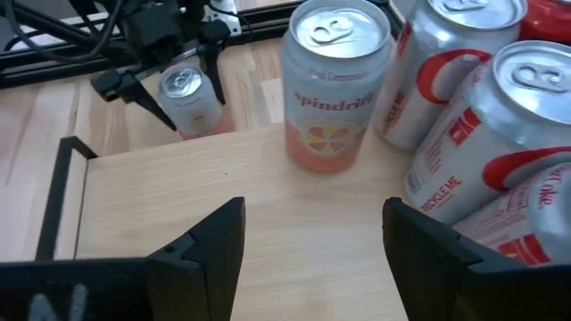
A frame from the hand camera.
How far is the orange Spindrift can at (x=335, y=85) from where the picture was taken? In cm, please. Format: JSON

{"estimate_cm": 15.5}

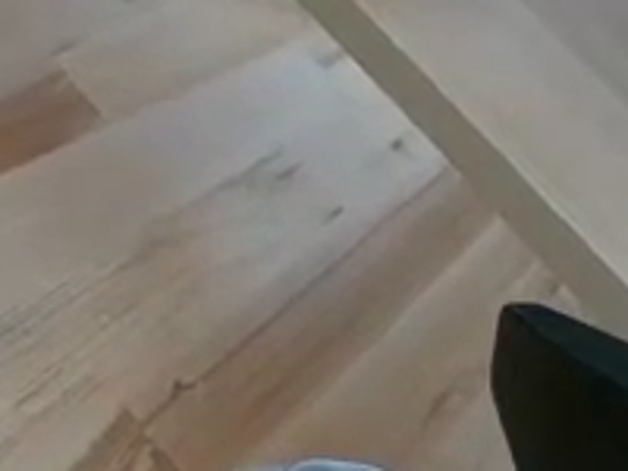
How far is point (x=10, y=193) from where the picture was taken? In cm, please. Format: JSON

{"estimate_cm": 35.0}

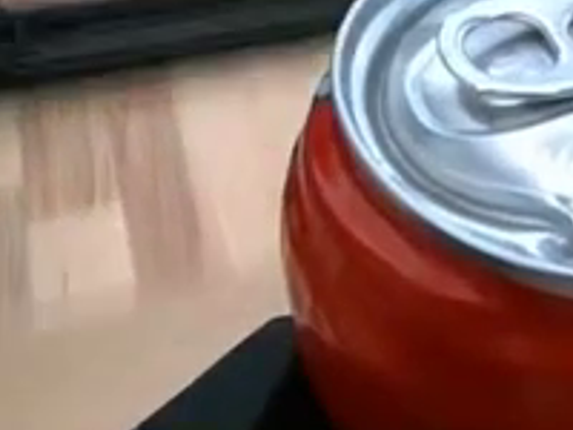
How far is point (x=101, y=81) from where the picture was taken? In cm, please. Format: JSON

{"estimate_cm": 56.3}

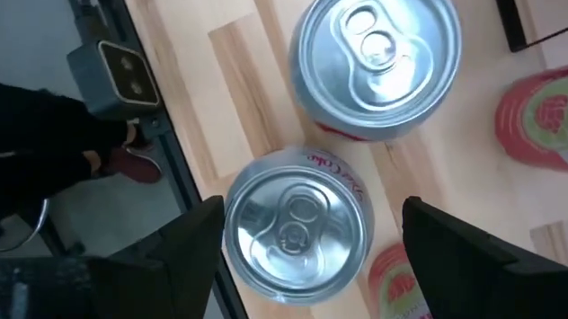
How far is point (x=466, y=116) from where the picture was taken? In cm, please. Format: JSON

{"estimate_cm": 21.0}

